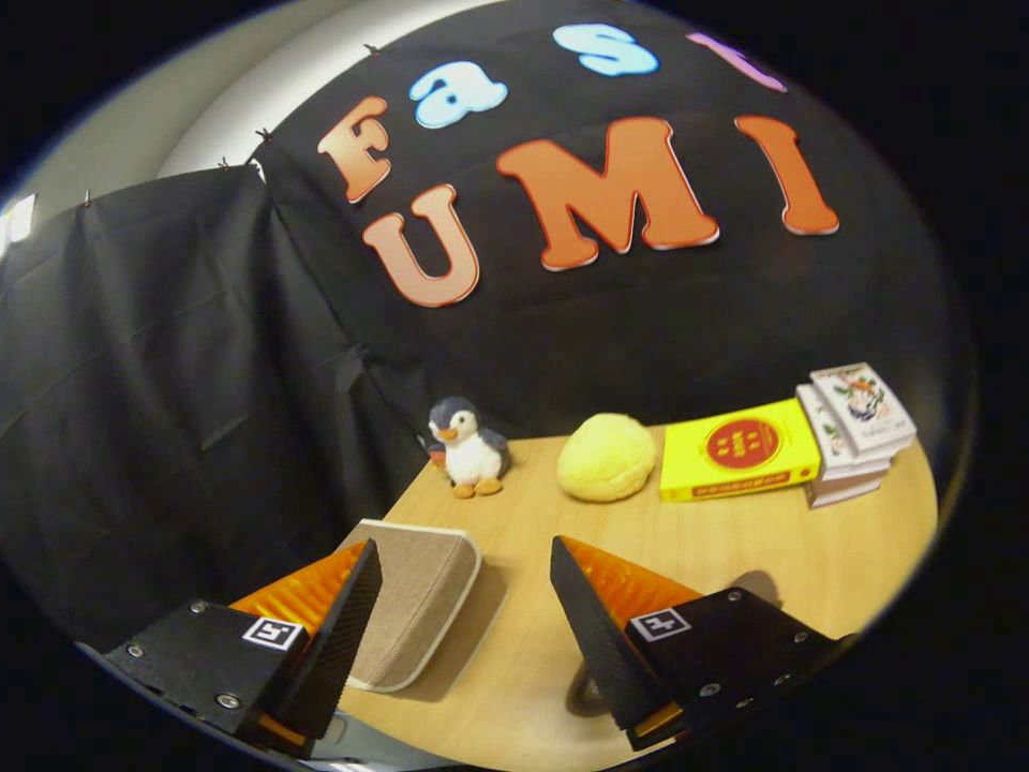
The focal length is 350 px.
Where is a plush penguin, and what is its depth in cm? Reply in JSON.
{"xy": [467, 445], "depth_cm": 70.4}
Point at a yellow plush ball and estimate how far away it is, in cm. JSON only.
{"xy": [607, 457], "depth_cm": 53.4}
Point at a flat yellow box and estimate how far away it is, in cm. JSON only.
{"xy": [737, 451], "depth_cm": 45.5}
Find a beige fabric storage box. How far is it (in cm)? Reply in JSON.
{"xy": [417, 595], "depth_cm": 32.0}
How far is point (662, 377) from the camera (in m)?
0.688
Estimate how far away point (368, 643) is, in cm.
26.9
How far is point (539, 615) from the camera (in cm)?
39.7
